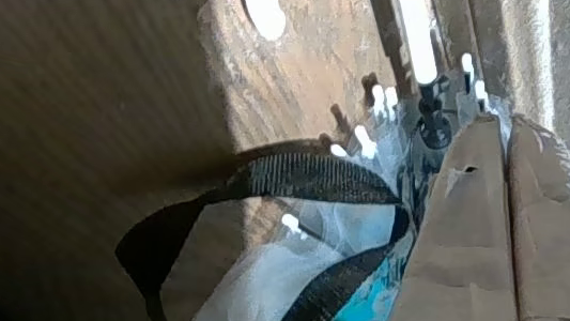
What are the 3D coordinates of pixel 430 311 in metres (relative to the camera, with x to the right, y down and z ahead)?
(0.018, 0.019, 0.085)

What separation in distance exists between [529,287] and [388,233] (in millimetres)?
324

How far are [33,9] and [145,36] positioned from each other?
45mm

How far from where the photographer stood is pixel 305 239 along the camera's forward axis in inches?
16.37

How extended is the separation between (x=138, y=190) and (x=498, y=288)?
286mm

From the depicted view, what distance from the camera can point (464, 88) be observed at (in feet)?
1.277

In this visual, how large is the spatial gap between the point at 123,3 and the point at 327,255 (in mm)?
189

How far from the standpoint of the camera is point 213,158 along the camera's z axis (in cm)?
36.9

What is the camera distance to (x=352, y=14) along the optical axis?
36.2cm

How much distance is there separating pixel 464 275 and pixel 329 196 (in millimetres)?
298

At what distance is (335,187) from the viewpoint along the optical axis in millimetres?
387

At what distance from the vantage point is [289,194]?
386 millimetres

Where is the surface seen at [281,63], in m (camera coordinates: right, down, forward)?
(0.000, -0.048, 0.355)

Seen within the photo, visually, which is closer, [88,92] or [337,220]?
[88,92]

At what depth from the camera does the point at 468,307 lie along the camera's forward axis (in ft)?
0.278

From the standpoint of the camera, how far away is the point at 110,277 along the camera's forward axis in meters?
0.380

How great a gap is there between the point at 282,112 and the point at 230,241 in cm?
8.5

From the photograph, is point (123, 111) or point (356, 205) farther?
point (356, 205)

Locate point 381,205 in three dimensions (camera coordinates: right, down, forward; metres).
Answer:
(0.057, 0.027, 0.406)

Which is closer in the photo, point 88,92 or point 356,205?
point 88,92

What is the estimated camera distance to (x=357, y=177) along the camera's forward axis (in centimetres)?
39.0
